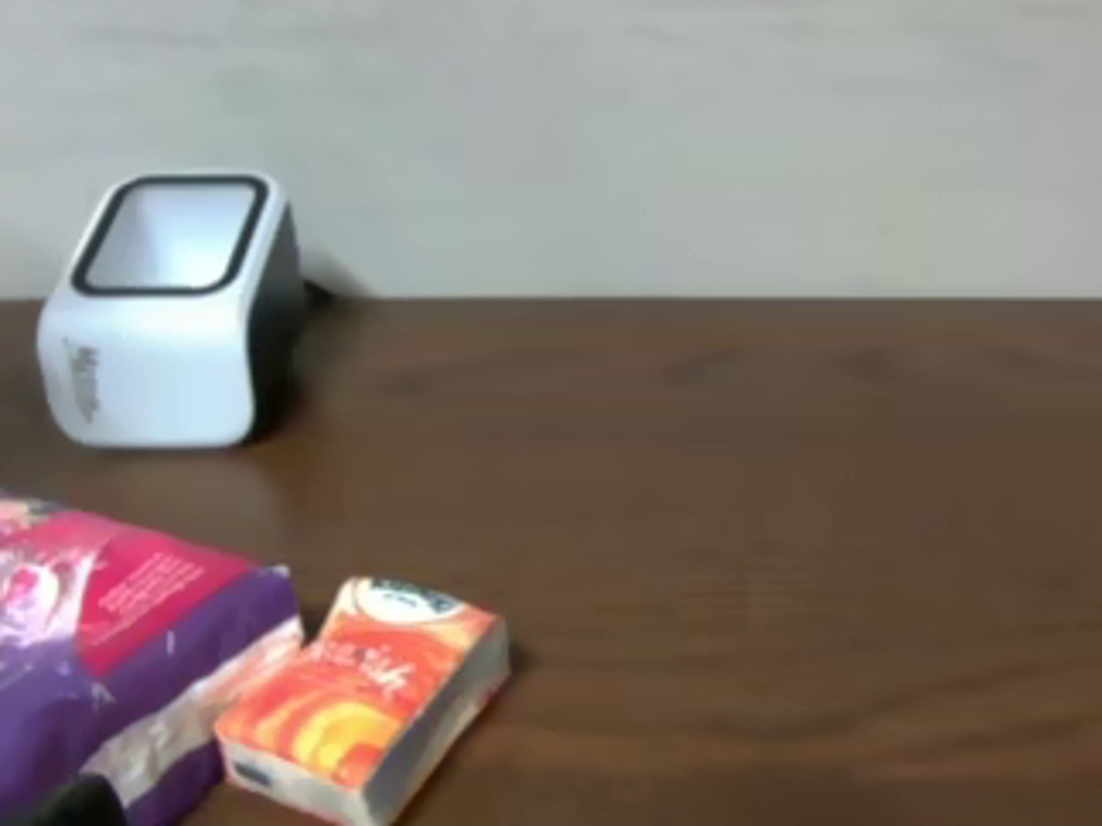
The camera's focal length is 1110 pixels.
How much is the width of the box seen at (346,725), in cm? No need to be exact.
Approx. 5 centimetres.
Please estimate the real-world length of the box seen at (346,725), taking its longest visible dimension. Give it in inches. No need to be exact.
Approx. 3 inches.
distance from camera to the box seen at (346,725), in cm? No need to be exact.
Approx. 29 centimetres.
